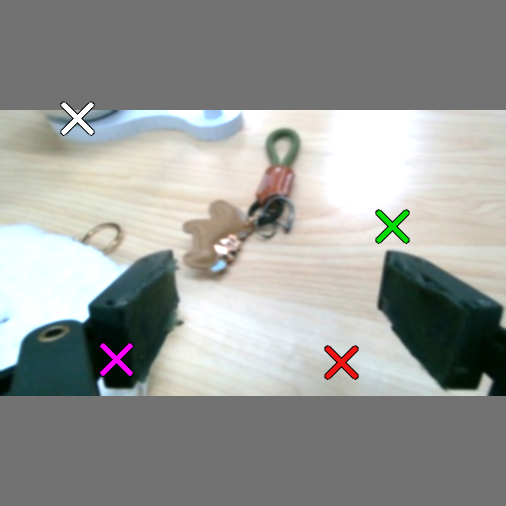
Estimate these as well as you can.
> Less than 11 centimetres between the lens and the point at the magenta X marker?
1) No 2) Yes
2
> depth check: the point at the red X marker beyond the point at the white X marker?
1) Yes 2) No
2
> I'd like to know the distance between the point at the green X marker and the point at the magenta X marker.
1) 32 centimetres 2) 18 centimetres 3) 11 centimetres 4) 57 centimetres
2
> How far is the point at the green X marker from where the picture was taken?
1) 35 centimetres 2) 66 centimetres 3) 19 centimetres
3
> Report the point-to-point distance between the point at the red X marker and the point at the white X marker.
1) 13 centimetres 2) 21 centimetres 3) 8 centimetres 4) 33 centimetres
4
